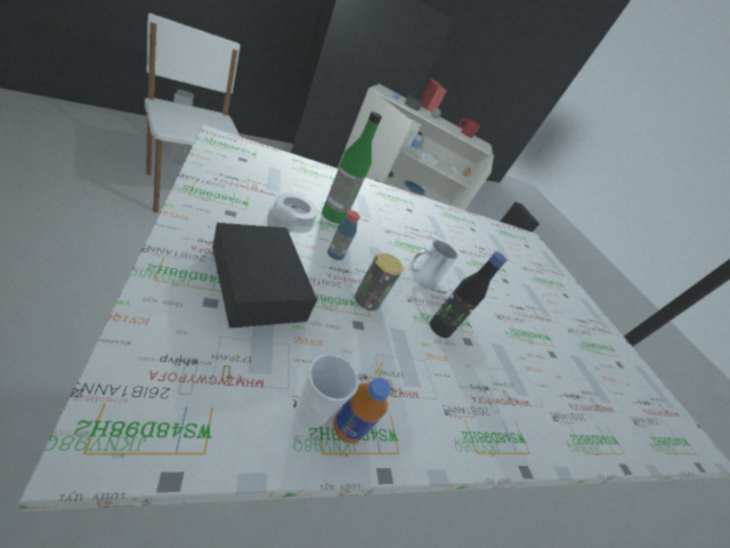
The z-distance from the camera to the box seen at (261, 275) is 62.7 centimeters.
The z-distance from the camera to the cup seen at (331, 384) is 54.1 centimeters.
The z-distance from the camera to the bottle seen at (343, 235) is 81.6 centimeters.
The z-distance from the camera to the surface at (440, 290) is 95.1 centimeters.
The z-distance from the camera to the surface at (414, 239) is 110.6 centimeters.
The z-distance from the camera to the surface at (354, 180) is 90.3 centimeters.
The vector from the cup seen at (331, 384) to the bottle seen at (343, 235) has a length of 37.8 centimeters.
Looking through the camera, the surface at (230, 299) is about 58.5 centimeters away.
